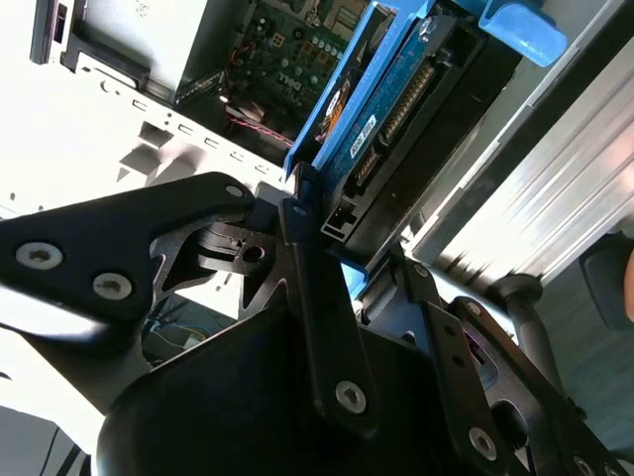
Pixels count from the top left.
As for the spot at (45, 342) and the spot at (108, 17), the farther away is the spot at (108, 17).
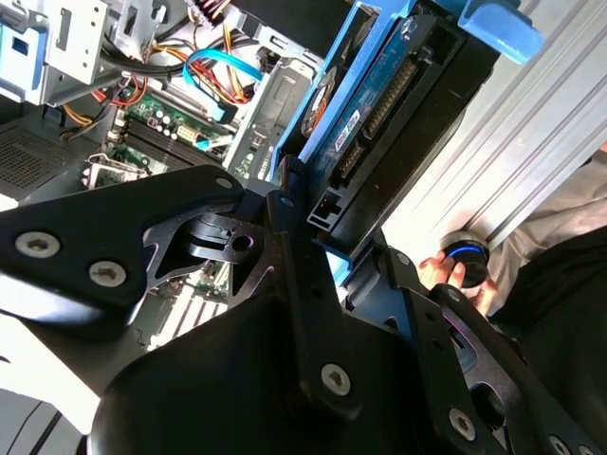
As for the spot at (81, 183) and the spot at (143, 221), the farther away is the spot at (81, 183).
